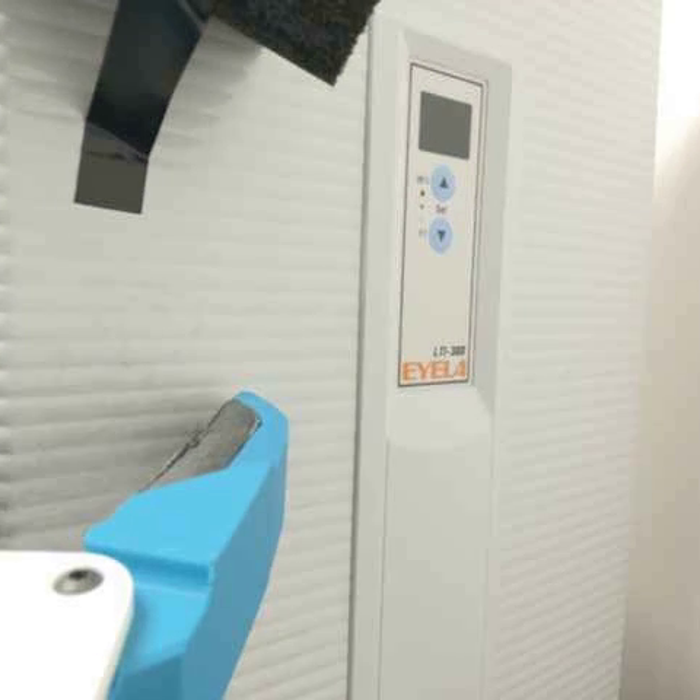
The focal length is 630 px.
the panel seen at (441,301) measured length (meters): 0.10
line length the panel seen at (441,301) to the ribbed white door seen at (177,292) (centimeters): 10
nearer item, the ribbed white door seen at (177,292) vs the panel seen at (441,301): ribbed white door
